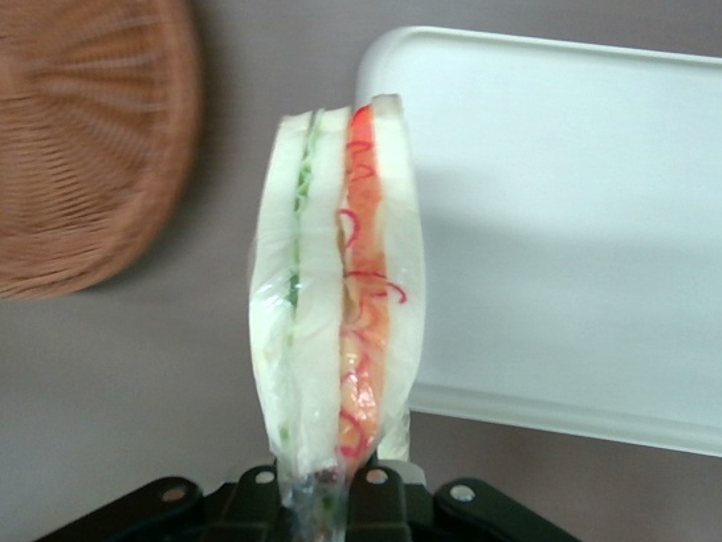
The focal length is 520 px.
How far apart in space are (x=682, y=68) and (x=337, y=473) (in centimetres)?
32.1

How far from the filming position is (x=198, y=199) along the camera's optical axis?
0.372m

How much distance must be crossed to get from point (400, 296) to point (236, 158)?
0.254 meters

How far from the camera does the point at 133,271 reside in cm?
39.7

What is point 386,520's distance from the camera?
0.099 m

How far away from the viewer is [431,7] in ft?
1.038

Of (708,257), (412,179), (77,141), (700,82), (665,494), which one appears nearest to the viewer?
(412,179)

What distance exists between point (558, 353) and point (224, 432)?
0.275 meters

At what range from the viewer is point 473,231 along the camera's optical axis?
351 mm

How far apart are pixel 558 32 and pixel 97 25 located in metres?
0.291

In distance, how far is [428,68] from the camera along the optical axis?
325 mm

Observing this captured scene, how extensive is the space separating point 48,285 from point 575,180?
35.7 cm

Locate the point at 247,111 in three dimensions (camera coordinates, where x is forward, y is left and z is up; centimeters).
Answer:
(34.9, 7.7, 10.7)

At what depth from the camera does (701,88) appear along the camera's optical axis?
30.6cm

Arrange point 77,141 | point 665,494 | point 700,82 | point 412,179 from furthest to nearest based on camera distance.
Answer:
1. point 665,494
2. point 77,141
3. point 700,82
4. point 412,179

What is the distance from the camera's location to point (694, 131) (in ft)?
1.026

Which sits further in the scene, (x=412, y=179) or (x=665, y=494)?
(x=665, y=494)

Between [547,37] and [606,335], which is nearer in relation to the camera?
[547,37]

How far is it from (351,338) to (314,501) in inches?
1.57

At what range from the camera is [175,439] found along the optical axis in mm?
440

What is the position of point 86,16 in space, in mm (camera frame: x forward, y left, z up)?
(332, 176, 163)

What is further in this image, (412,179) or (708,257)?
(708,257)

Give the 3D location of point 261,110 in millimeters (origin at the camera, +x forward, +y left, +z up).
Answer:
(347, 67, 108)
